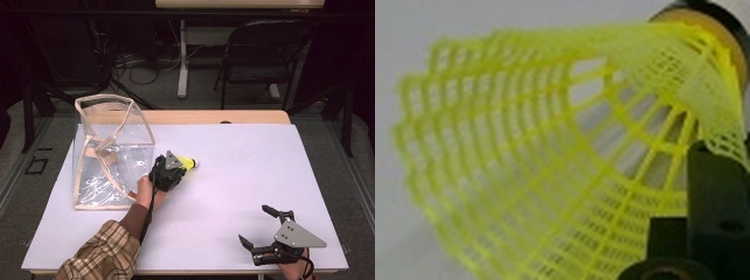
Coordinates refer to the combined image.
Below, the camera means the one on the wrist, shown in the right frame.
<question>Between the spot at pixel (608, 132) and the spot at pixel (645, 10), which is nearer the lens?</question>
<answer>the spot at pixel (608, 132)</answer>
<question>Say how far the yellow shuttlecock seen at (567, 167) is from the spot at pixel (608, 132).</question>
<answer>about 1.2cm</answer>
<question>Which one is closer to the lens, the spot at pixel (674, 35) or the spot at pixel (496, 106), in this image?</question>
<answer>the spot at pixel (674, 35)</answer>
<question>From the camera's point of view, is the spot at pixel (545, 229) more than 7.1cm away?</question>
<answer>yes</answer>
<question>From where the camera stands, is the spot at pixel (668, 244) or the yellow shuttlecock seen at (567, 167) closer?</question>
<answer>the spot at pixel (668, 244)</answer>
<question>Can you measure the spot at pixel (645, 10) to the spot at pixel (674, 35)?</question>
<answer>about 6.9cm</answer>
